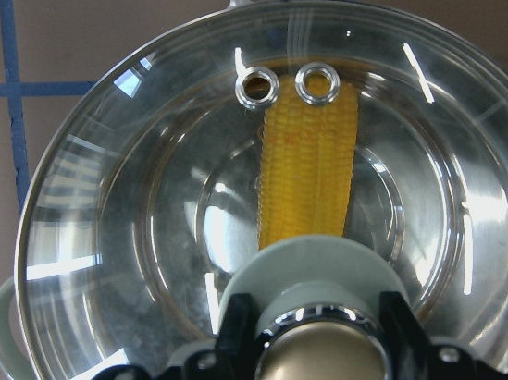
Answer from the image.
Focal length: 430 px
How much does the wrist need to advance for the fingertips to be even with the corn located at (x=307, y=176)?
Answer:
6.5 cm.
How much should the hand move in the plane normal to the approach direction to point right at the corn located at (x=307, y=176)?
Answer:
Right by 0.1 cm and up by 4.4 cm.
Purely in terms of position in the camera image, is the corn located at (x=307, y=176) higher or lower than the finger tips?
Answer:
Higher.
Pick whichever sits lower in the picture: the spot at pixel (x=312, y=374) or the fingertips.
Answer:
The spot at pixel (x=312, y=374).
